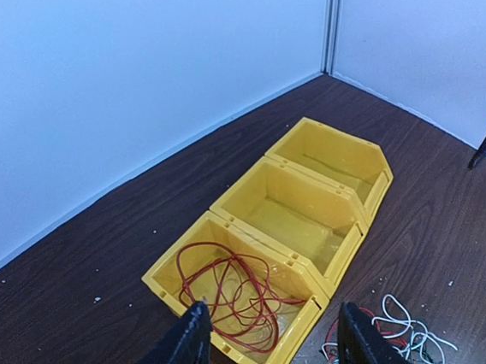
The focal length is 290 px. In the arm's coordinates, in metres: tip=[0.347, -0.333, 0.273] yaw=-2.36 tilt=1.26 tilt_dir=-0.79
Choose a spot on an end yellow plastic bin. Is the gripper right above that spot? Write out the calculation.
End yellow plastic bin: at (340, 159)
Going straight down, the gripper lands: below the picture
Offset right in the picture ≈ 0.113 m
Offset up in the picture ≈ 0.338 m
Picture right, in the arm's axes = (cos(yaw), sin(yaw)) = (cos(-2.36), sin(-2.36)) = (-0.710, -0.704)
Picture up, in the arm's axes = (-sin(yaw), cos(yaw)) = (0.704, -0.710)
Move = offset right * picture right + offset up * picture up = 0.113 * (-0.710, -0.704) + 0.338 * (0.704, -0.710) = (0.158, -0.320) m
Goal = tip + move = (0.347, -0.333) + (0.158, -0.320) = (0.505, -0.653) m
Distance to move = sqrt(0.158^2 + (-0.320)^2) = 0.357 m
Lined up (within 0.02 m)? 0.357 >= 0.02, so no
